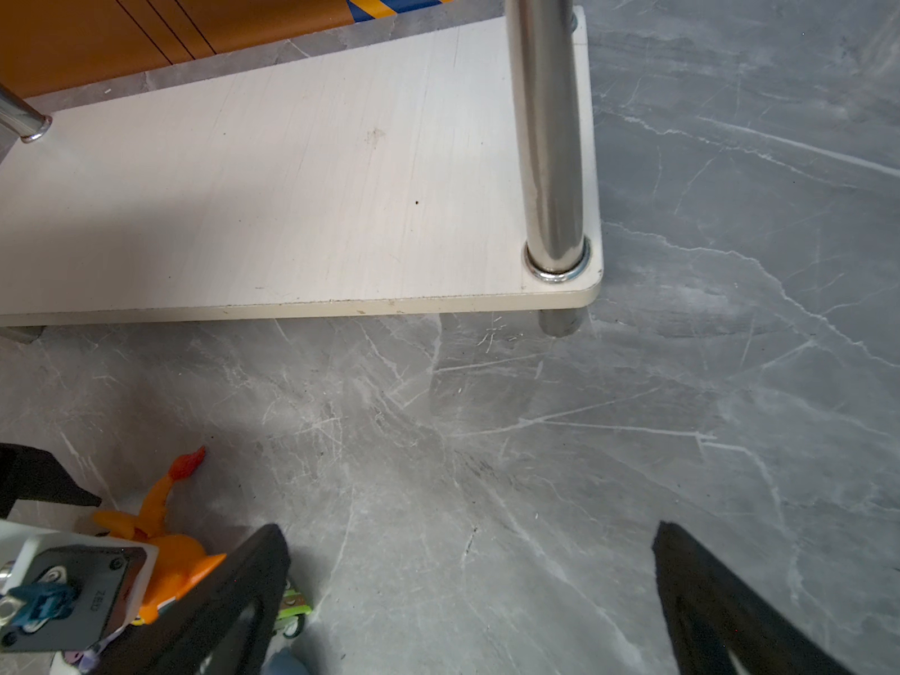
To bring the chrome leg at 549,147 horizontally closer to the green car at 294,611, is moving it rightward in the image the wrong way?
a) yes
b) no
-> a
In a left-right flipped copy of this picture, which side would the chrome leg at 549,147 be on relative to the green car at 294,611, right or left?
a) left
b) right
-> a
